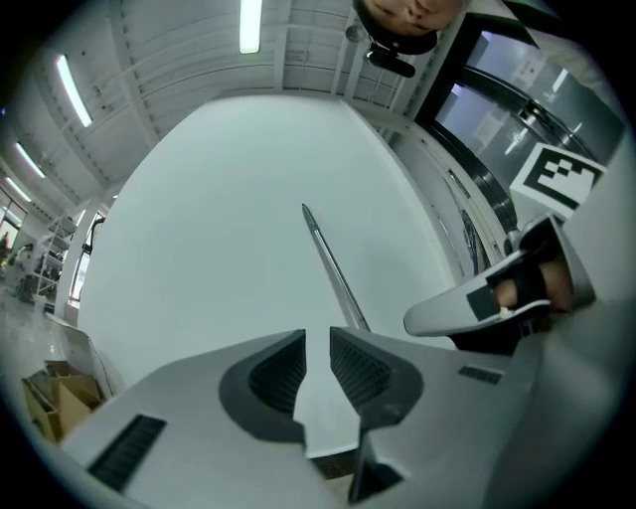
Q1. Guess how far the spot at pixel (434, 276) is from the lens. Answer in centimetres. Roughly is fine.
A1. I'd say 40 centimetres.

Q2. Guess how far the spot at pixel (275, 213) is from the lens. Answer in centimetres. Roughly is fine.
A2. I'd say 41 centimetres.

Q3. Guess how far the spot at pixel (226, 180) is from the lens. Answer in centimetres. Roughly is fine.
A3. I'd say 44 centimetres.

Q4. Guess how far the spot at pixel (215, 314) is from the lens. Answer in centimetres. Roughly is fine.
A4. I'd say 27 centimetres.

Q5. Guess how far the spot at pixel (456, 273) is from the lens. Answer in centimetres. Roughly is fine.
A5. I'd say 39 centimetres.

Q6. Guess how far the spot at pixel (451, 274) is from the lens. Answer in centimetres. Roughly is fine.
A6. I'd say 39 centimetres.

